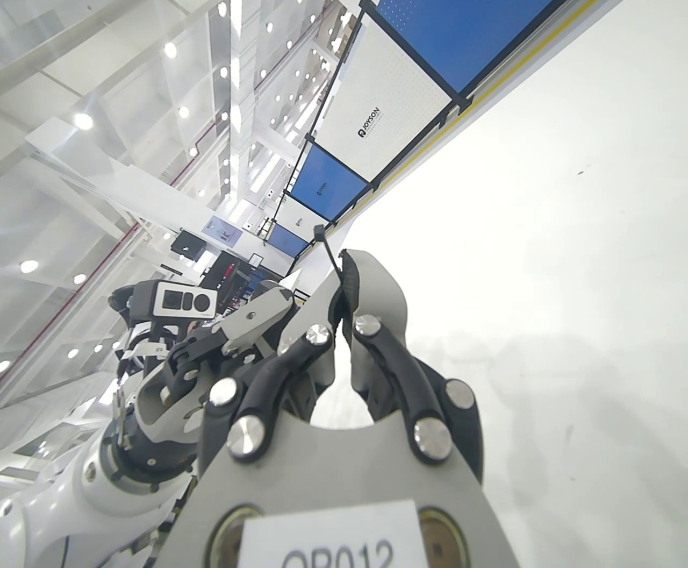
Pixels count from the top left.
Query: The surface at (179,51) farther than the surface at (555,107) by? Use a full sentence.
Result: The depth of the surface at (179,51) exceeds that of the surface at (555,107) by 144.3 in.
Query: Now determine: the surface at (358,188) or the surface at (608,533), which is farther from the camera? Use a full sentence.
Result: Comparing the surface at (608,533) and the surface at (358,188), the more distant object is the surface at (358,188).
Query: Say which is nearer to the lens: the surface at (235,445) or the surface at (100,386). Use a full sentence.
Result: Measured from the camera, the closer of the surface at (235,445) and the surface at (100,386) is the surface at (235,445).
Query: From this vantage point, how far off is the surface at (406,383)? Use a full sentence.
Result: The range from the camera to the surface at (406,383) is 2.7 in.
